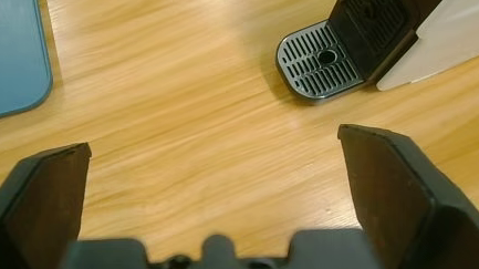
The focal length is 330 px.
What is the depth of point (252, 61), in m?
0.383
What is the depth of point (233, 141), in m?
0.359
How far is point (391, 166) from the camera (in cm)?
9.3
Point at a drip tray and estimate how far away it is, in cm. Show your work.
Pixel: (314, 63)
Opposite edges: (295, 32), (334, 95)
Size in pixels = sqrt((334 - 295)^2 + (95 - 32)^2) = 74 px
Physical size ≈ 8.3 cm
Depth = focal length * physical size / size in pixels = 330 * 8.3 / 74 = 37.0 cm
